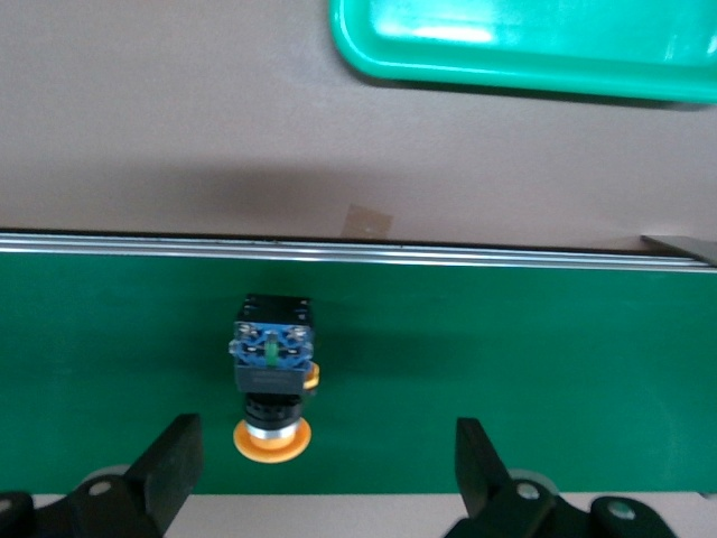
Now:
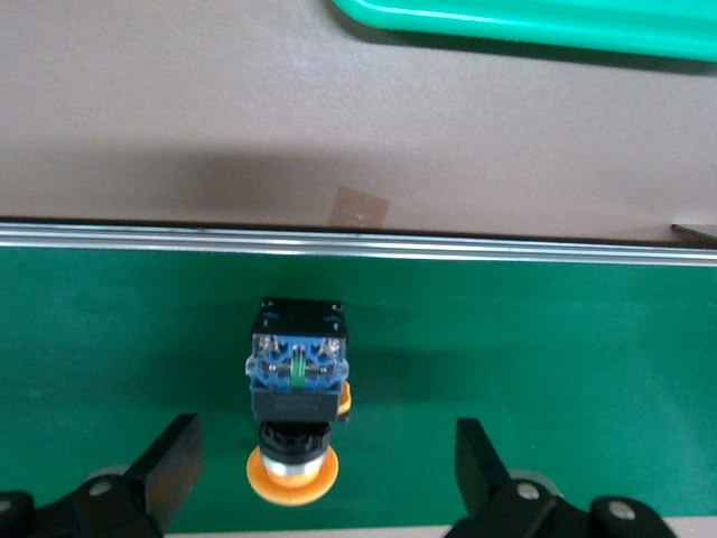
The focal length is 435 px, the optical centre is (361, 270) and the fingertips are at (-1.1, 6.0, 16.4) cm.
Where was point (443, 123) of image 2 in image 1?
[438, 151]
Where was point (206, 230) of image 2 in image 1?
[216, 240]
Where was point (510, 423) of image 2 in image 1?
[497, 402]
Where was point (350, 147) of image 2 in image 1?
[359, 171]
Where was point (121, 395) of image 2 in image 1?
[133, 371]
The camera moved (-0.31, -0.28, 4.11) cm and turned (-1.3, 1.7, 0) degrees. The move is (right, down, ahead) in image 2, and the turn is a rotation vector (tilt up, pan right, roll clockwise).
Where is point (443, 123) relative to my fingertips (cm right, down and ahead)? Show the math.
Match in image 1: (438, 151)
Lens distortion: small
With the camera's turn undone = (438, 151) rotated by (1.3, -1.7, 0) degrees = (425, 141)
Shift in x = 425 - 443 = -18 px
Pixels from centre = 425 - 361 = 64 px
Depth = (focal length * move right - pixels from centre * move ahead) / shift = (435 * (-0.31) - 64 * 4.11) / (-18) = (-134.85 - 263.04) / (-18) = -397.89 / (-18) = 22.1 cm
Right of the camera = (x - centre x) * depth / focal length = (443 - 361) * 22.1 / 435 = 4.2 cm
Down from the camera = (y - centre y) * depth / focal length = (123 - 270) * 22.1 / 435 = -7.5 cm
From the fingertips = (right, down, depth) - fingertips = (4.2, -7.5, 22.1) - (-1.1, 6.0, 16.4) = (5.3, -13.5, 5.7) cm
Between the fingers? no
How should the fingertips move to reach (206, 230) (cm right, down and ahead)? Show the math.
Match in image 1: (216, 240)
Lens distortion: small
With the camera's turn undone = (216, 240) rotated by (1.3, -1.7, 0) degrees = (201, 230)
Shift in x = 201 - 206 = -5 px, too small to triangulate
Depth by eye: about 17.8 cm
Right of the camera = (x - centre x) * depth / focal length = (206 - 361) * 17.8 / 435 = -6.3 cm
Down from the camera = (y - centre y) * depth / focal length = (230 - 270) * 17.8 / 435 = -1.6 cm
From the fingertips = (right, down, depth) - fingertips = (-6.3, -1.6, 17.8) - (-1.1, 6.0, 16.4) = (-5.2, -7.6, 1.4) cm
Between the fingers? no
